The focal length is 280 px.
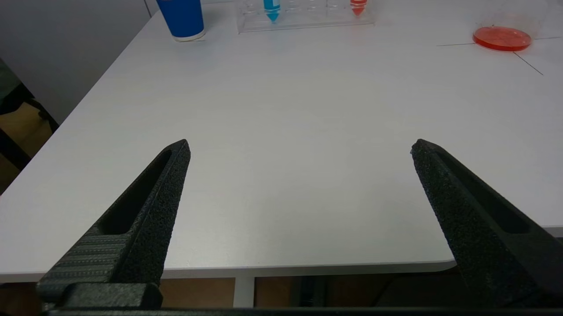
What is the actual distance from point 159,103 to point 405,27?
41.1 centimetres

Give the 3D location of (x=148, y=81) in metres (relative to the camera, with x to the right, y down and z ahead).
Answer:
(-0.188, -0.108, 0.410)

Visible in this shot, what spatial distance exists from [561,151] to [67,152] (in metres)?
0.50

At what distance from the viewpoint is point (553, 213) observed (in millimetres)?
221

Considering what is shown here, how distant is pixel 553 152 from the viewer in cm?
26.3

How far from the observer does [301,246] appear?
0.709 feet

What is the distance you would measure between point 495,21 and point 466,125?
0.26 metres

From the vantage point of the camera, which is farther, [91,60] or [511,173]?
[91,60]

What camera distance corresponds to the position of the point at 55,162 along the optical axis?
0.30 metres

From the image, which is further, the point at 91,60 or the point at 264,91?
the point at 91,60

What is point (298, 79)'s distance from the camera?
383 millimetres

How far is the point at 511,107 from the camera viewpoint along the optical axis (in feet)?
1.03

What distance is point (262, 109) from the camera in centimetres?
34.2

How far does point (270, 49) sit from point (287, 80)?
0.335 feet

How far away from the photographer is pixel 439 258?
20.0 cm

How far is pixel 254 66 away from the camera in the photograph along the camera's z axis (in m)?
0.42

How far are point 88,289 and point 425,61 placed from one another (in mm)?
444

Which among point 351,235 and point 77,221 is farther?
point 77,221

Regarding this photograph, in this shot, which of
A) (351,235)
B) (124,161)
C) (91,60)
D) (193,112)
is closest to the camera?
(351,235)

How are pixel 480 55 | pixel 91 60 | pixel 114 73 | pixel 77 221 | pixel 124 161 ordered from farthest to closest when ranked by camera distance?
pixel 91 60, pixel 114 73, pixel 480 55, pixel 124 161, pixel 77 221

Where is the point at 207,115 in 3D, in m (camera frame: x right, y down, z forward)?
(-0.085, -0.049, 0.342)

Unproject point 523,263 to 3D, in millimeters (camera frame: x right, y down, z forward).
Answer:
(56, 25, 64)

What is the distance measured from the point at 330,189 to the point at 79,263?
0.681ft
